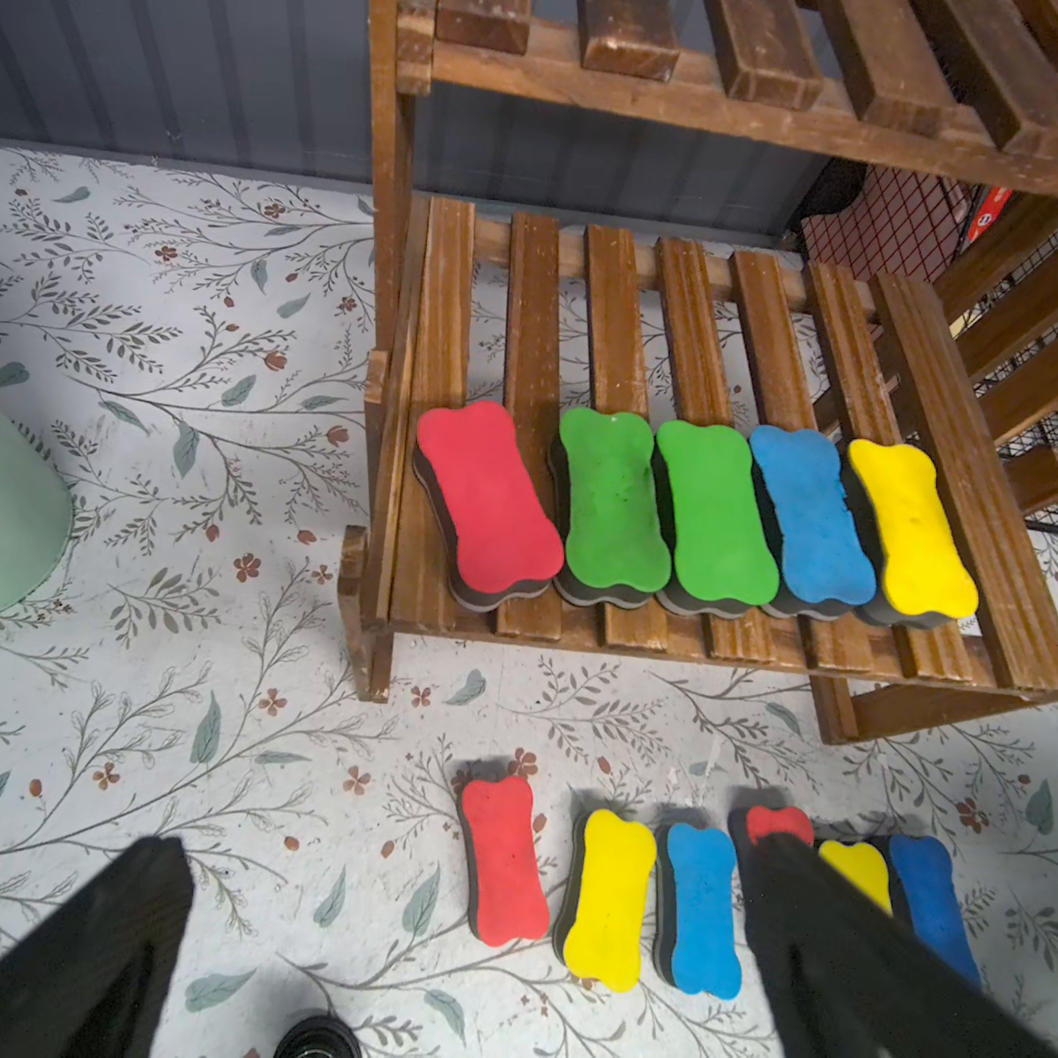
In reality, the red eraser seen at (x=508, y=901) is 3.3 centimetres wide.
